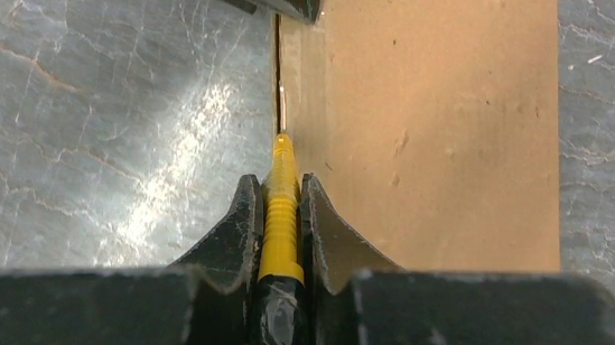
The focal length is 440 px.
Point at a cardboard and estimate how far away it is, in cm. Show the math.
Pixel: (420, 83)
Endpoints: (284, 85), (556, 83)
Size in pixels = sqrt((556 - 284)^2 + (85 - 83)^2) = 272 px
Physical size: about 12.9 cm
Depth = focal length * physical size / size in pixels = 440 * 12.9 / 272 = 20.9 cm
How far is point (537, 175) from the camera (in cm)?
20.4
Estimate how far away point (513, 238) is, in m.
0.204
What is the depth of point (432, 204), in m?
0.205
